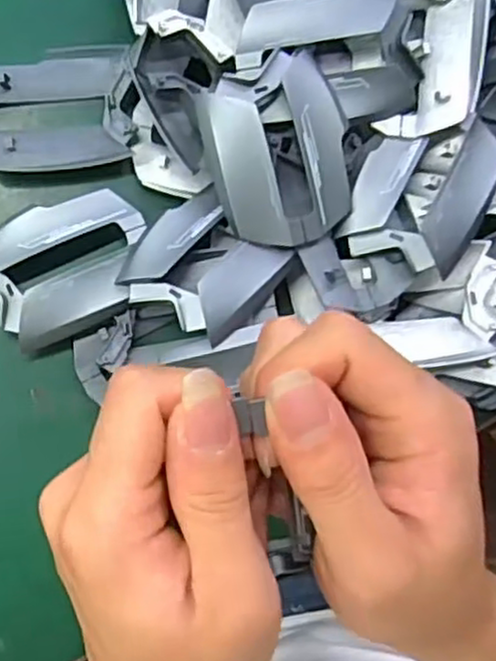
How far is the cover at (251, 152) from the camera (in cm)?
31.4
